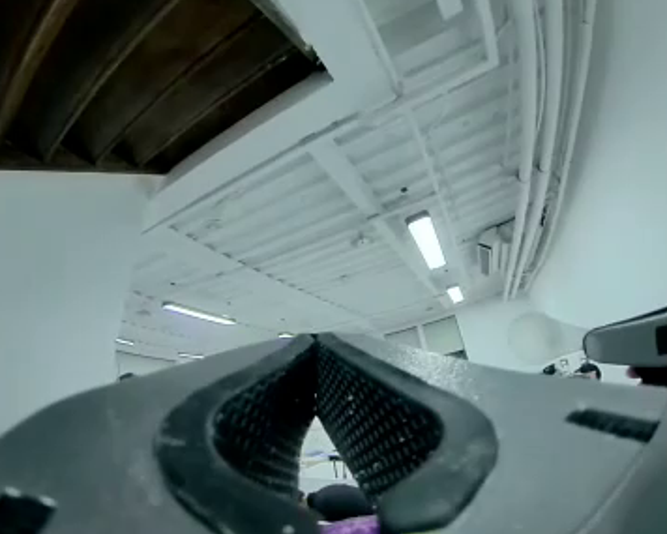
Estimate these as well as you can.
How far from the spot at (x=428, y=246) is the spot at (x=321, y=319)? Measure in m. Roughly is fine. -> about 3.40 meters
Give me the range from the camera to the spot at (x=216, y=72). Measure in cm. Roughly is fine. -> about 96 centimeters
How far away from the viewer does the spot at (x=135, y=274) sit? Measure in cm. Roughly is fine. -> about 311 centimeters
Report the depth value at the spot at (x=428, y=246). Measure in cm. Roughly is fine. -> about 257 centimeters
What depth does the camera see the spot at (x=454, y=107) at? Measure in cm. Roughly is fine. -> about 160 centimeters
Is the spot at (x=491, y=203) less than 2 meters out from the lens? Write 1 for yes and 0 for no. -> 0
